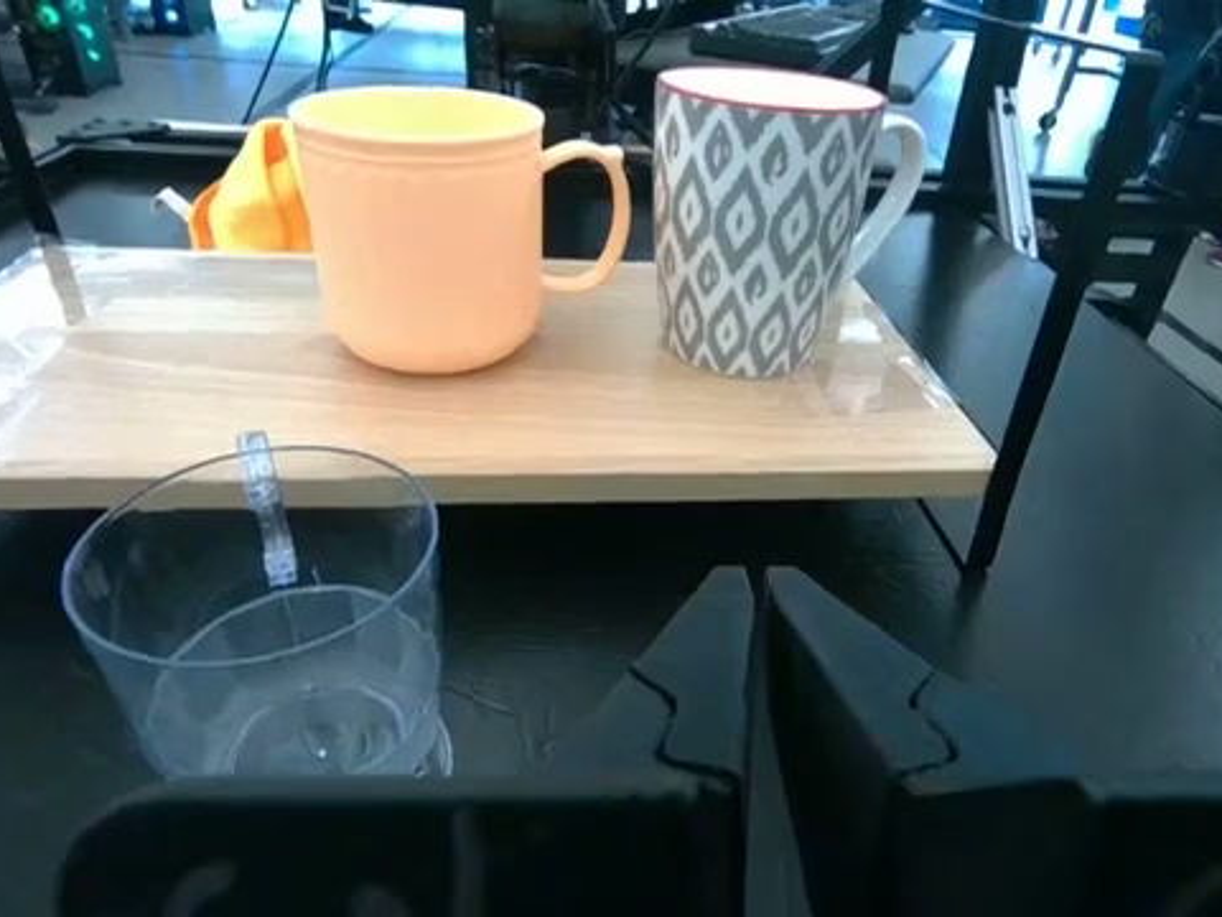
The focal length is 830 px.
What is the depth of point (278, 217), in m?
0.495
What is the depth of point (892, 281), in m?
0.577
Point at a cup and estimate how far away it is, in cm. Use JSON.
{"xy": [765, 131], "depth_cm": 27.3}
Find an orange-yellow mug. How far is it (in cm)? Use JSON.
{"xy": [426, 161], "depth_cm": 26.3}
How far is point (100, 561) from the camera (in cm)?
17.0
